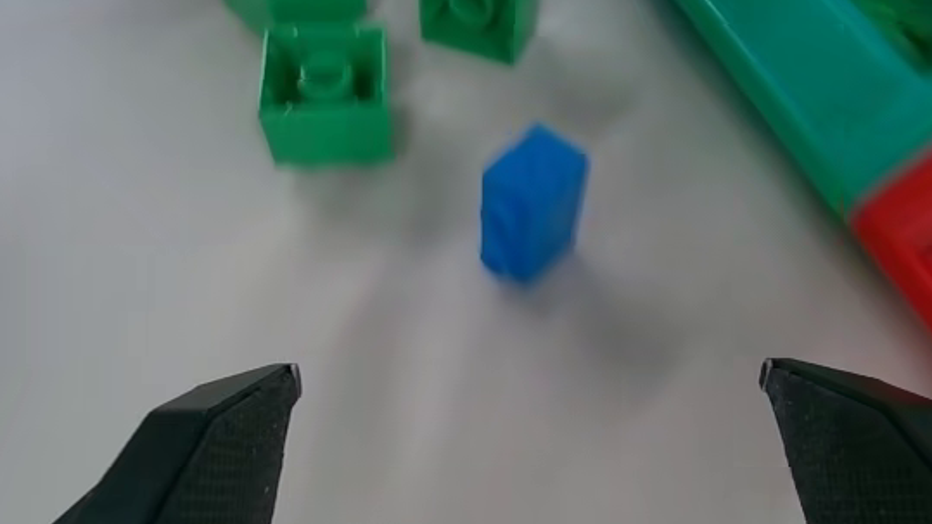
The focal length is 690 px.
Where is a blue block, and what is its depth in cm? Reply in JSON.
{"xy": [535, 203], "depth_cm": 15.0}
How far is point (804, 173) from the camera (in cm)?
19.8
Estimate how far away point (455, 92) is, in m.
0.213
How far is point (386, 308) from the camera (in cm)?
17.7
